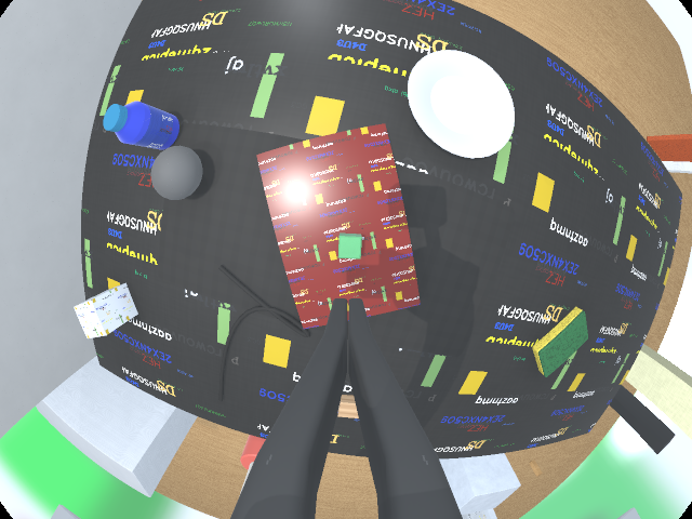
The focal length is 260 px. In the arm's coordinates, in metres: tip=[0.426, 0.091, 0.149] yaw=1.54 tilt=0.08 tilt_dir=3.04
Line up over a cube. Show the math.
Cube: pixel (349, 245)
Going straight down, the gripper lands at: (347, 252)
Gap right in the picture ~ 0.002 m
Gap up in the picture ~ 0.006 m
Picture right, in the arm's axes = (cos(yaw), sin(yaw)) = (cos(1.54), sin(1.54)) = (0.031, 1.000)
Picture up, in the arm's axes = (-sin(yaw), cos(yaw)) = (-1.000, 0.031)
Move = gap right * picture right + gap up * picture up = 0.002 * (0.031, 1.000) + 0.006 * (-1.000, 0.031) = (-0.006, 0.002) m
Target = tip + move = (0.426, 0.091) + (-0.006, 0.002) = (0.420, 0.093) m
Length of the move = sqrt((-0.006)**2 + 0.002**2) = 0.006 m
Already lined up (within 0.02 m)? 0.006 < 0.02, so yes
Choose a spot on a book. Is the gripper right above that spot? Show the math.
Book: pixel (332, 204)
Going straight down, the gripper lands at: (347, 252)
Gap right in the picture ~ -0.015 m
Gap up in the picture ~ 0.046 m
Picture right, in the arm's axes = (cos(yaw), sin(yaw)) = (cos(1.54), sin(1.54)) = (0.031, 1.000)
Picture up, in the arm's axes = (-sin(yaw), cos(yaw)) = (-1.000, 0.031)
Move = gap right * picture right + gap up * picture up = -0.015 * (0.031, 1.000) + 0.046 * (-1.000, 0.031) = (-0.046, -0.014) m
Target = tip + move = (0.426, 0.091) + (-0.046, -0.014) = (0.380, 0.077) m
Length of the move = sqrt((-0.046)**2 + (-0.014)**2) = 0.048 m
Lined up (within 0.02 m)? 0.048 >= 0.02, so no
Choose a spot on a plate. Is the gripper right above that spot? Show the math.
Plate: pixel (461, 103)
Going straight down, the gripper lands at: (347, 252)
Gap right in the picture ~ 0.140 m
Gap up in the picture ~ 0.177 m
Picture right, in the arm's axes = (cos(yaw), sin(yaw)) = (cos(1.54), sin(1.54)) = (0.031, 1.000)
Picture up, in the arm's axes = (-sin(yaw), cos(yaw)) = (-1.000, 0.031)
Move = gap right * picture right + gap up * picture up = 0.140 * (0.031, 1.000) + 0.177 * (-1.000, 0.031) = (-0.173, 0.145) m
Target = tip + move = (0.426, 0.091) + (-0.173, 0.145) = (0.253, 0.236) m
Length of the move = sqrt((-0.173)**2 + 0.145**2) = 0.226 m
Lined up (within 0.02 m)? 0.226 >= 0.02, so no
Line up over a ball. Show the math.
Ball: pixel (176, 172)
Going straight down, the gripper lands at: (347, 252)
Gap right in the picture ~ -0.180 m
Gap up in the picture ~ 0.091 m
Picture right, in the arm's axes = (cos(yaw), sin(yaw)) = (cos(1.54), sin(1.54)) = (0.031, 1.000)
Picture up, in the arm's axes = (-sin(yaw), cos(yaw)) = (-1.000, 0.031)
Move = gap right * picture right + gap up * picture up = -0.180 * (0.031, 1.000) + 0.091 * (-1.000, 0.031) = (-0.097, -0.177) m
Target = tip + move = (0.426, 0.091) + (-0.097, -0.177) = (0.329, -0.086) m
Length of the move = sqrt((-0.097)**2 + (-0.177)**2) = 0.202 m
Already lined up (within 0.02 m)? 0.202 >= 0.02, so no
